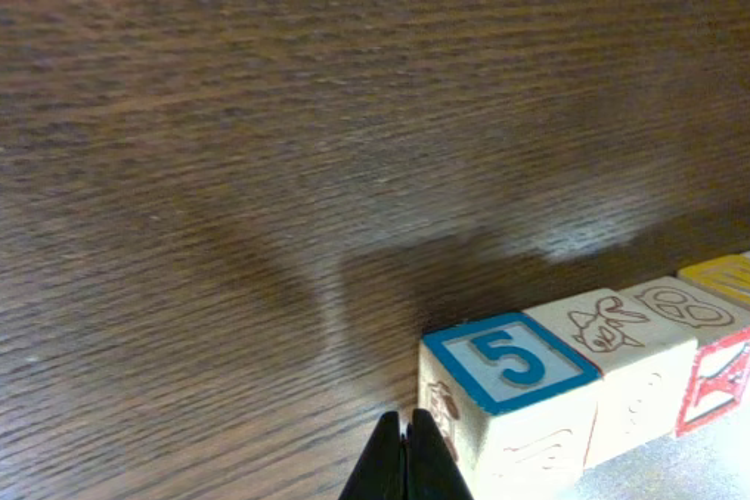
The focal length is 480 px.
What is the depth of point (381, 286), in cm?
10.5
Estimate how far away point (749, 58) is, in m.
0.129
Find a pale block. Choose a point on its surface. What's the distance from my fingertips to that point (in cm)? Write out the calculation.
Where the fingertips would meet: pixel (405, 436), depth ≈ 9.5 cm
Pale block: pixel (640, 348), depth ≈ 10.9 cm
Forward = object depth − fingertip depth = 10.9 − 9.5 = 1.4 cm
Right of the fingertips ≈ 5.4 cm
Down from the fingertips ≈ -1.5 cm
Straight-line distance = √(forward² + right² + down²) = √(1.4² + 5.4² + (-1.5)²) = 5.8 cm
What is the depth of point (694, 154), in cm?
13.4
